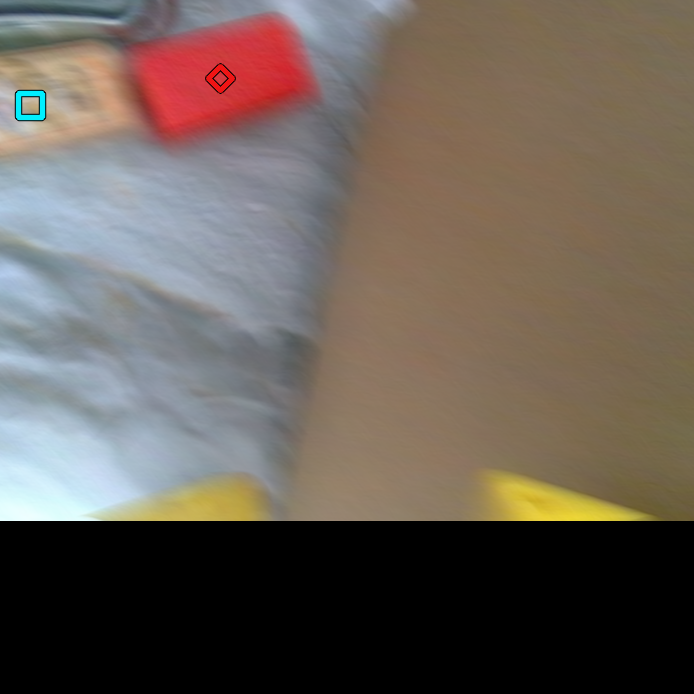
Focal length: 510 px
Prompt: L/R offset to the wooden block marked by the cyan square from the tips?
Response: left 11.2 cm

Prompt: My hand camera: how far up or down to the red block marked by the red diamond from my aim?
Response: up 6.9 cm

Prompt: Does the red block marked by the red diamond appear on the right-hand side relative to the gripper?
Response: no

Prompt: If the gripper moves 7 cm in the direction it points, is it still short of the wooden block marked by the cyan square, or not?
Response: yes

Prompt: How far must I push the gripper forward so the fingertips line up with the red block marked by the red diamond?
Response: 13.0 cm

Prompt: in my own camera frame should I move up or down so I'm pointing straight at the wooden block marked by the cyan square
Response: up

